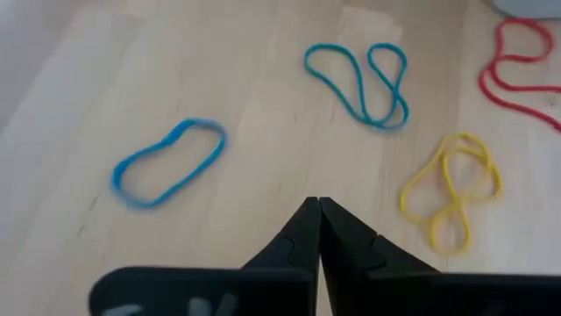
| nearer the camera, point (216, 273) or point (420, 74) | Point (216, 273) |
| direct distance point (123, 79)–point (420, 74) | 8.1 inches |
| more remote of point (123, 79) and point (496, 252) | Point (123, 79) |
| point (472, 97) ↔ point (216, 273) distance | 8.8 inches |
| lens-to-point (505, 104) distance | 7.7 inches |
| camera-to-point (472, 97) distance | 7.8 inches |
